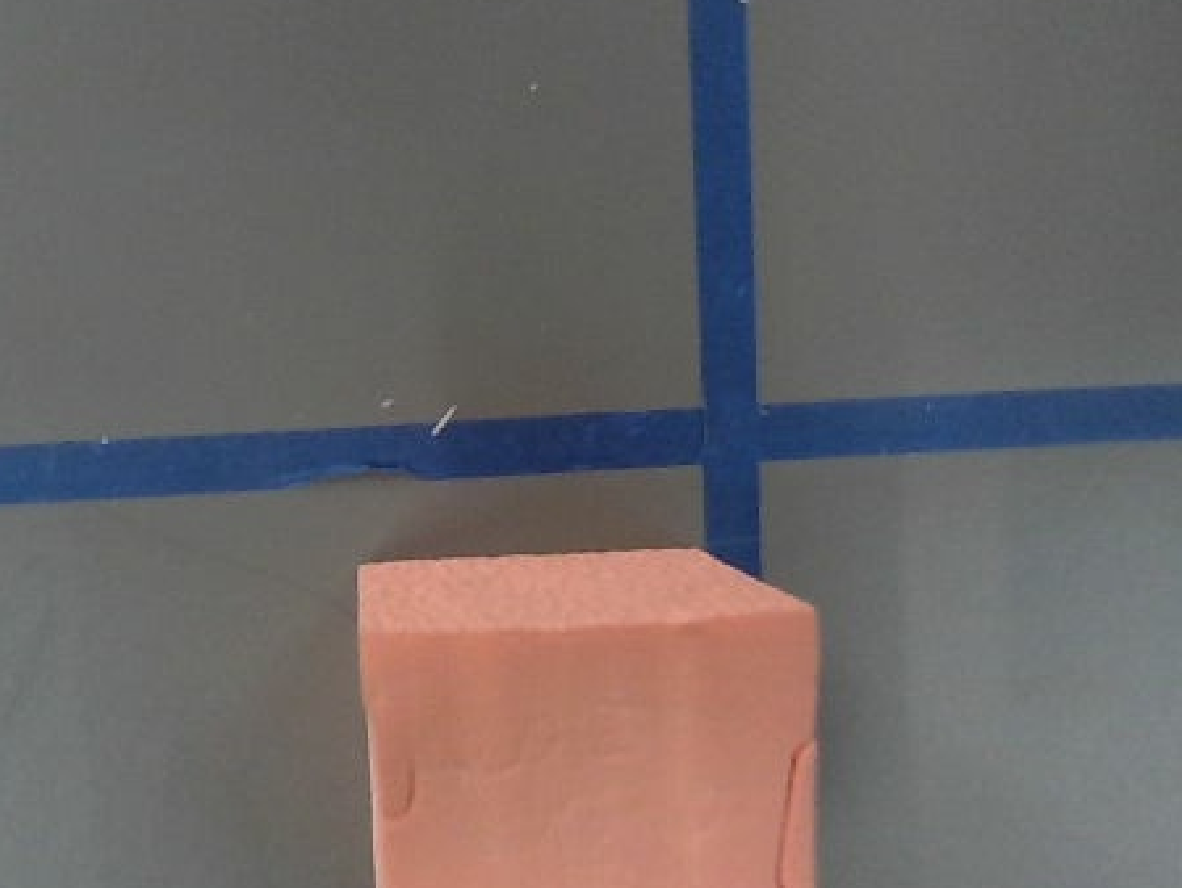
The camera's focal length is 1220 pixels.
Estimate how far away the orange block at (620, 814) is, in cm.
15.6
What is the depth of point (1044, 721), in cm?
21.9
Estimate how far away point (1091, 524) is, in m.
0.214
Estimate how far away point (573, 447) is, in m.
0.206
